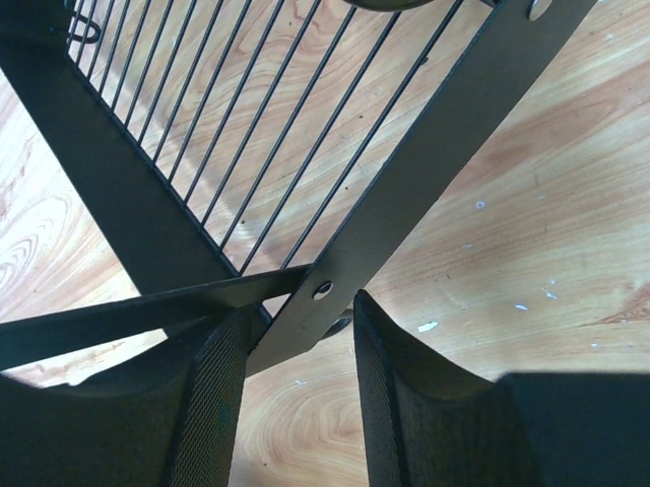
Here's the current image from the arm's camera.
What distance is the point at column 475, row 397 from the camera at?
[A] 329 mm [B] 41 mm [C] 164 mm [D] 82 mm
B

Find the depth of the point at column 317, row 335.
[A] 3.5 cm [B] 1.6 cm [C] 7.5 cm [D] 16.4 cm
D

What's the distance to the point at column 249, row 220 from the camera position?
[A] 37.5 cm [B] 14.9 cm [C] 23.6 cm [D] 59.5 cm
C

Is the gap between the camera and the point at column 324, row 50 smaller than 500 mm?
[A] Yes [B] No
A

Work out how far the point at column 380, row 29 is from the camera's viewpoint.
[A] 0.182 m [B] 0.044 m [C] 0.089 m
A

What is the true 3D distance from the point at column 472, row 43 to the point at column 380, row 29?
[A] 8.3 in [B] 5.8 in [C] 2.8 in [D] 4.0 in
D

